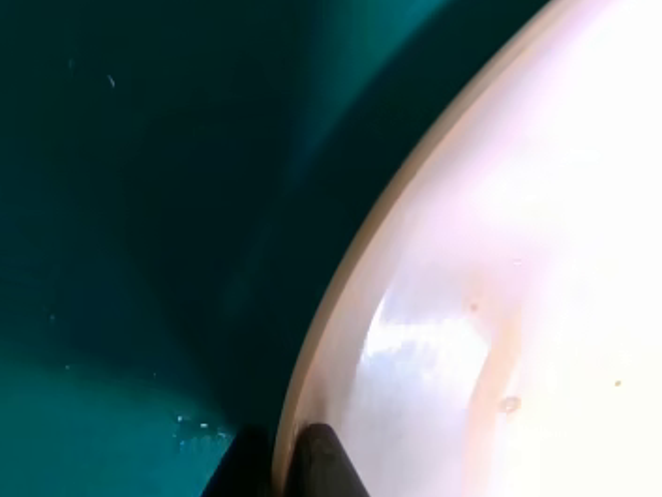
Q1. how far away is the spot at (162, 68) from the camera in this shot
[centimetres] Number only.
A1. 7.4

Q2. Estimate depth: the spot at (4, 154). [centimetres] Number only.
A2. 7.6

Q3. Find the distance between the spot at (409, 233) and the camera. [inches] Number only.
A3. 3.3

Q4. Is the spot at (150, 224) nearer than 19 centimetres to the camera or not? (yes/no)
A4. yes

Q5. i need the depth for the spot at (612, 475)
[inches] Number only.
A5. 4.2

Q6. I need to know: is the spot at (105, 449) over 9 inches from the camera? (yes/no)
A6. no

